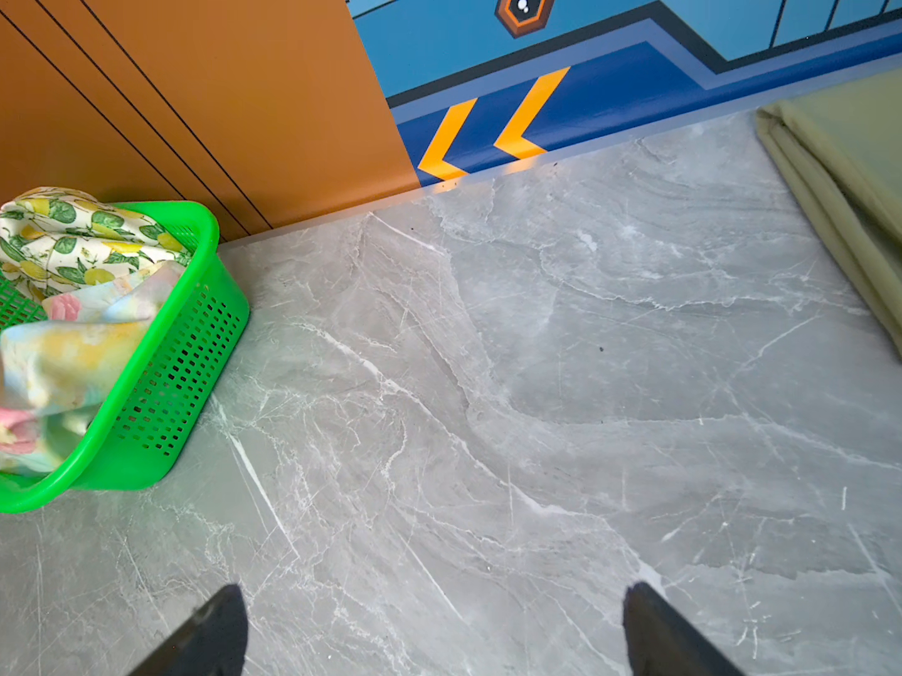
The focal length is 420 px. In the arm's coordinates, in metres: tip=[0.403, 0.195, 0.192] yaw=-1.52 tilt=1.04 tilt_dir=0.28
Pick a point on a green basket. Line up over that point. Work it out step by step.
Green basket: at (128, 450)
Going straight down, the gripper lands at: (538, 618)
Error right in the picture ≈ -0.296 m
Error up in the picture ≈ 0.109 m
Picture right, in the arm's axes = (cos(yaw), sin(yaw)) = (cos(-1.52), sin(-1.52)) = (0.051, -0.999)
Picture up, in the arm's axes = (-sin(yaw), cos(yaw)) = (0.999, 0.051)
Move = error right × picture right + error up × picture up = -0.296 × (0.051, -0.999) + 0.109 × (0.999, 0.051) = (0.094, 0.301) m
New position = tip + move = (0.403, 0.195) + (0.094, 0.301) = (0.497, 0.496) m
Length of the move = √(0.094² + 0.301²) = 0.315 m
Already lined up (within 0.02 m)? 0.315 ≥ 0.02, so no
